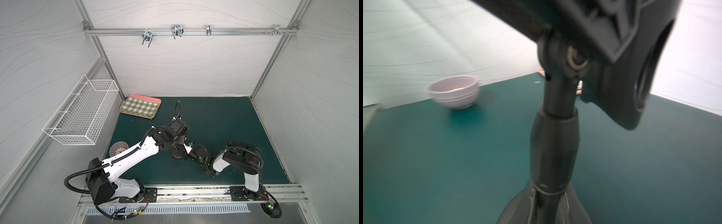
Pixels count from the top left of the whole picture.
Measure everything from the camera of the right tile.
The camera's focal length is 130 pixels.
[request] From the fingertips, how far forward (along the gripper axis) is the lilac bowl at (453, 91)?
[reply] ~23.7 centimeters
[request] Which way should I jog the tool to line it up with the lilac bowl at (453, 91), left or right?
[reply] left
